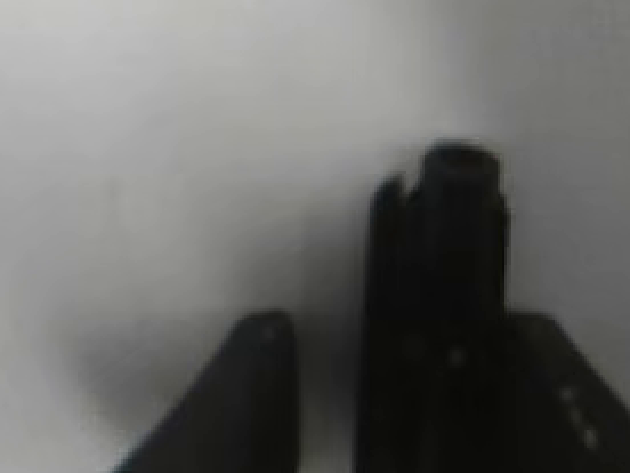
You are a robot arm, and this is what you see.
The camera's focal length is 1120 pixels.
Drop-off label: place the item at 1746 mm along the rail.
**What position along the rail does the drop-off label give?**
The label gives a position of 1746 mm.

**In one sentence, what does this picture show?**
It shows a blurry close-up of a black, pen-like object between dark gripper fingers against a pale grey background.

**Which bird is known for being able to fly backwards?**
The hummingbird is known for being able to fly backwards.

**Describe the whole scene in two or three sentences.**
A dark, upright object that looks like a capped pen or marker stands between two dark gripper fingers at the bottom of the view. The background is a plain, pale grey surface with soft shadows, and the whole image is blurry.

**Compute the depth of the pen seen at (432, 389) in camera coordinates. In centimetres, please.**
11.3 cm

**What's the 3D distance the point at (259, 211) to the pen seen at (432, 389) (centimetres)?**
2.4 cm

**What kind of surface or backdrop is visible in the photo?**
A plain, pale grey surface

